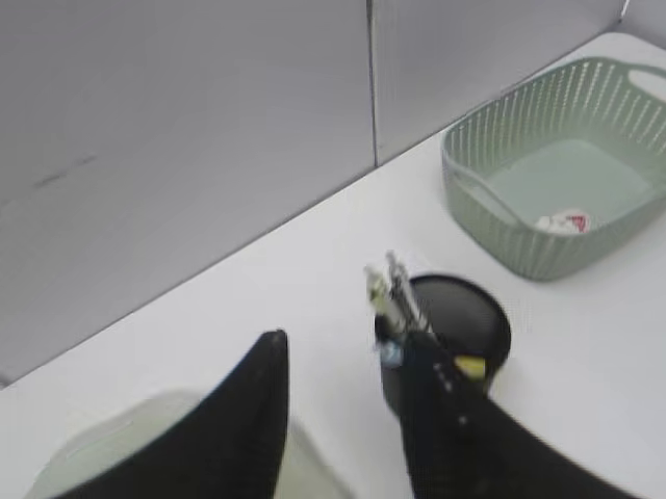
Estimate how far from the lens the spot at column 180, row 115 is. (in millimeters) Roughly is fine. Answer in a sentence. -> It's 355 millimeters away.
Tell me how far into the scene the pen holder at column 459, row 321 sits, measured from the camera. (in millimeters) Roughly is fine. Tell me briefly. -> Roughly 333 millimeters.
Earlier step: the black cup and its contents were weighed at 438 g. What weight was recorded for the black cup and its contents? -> The recorded weight was 438 g.
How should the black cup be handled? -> Keep it upright so nothing spills out.
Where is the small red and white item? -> Inside the green basket.
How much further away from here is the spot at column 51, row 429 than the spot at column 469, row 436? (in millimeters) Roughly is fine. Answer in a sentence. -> Depth difference is 320 millimeters.
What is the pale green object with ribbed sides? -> It is a plastic basket with cut-out handles.
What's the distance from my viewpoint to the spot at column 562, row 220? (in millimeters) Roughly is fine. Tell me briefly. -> About 442 millimeters from the camera.
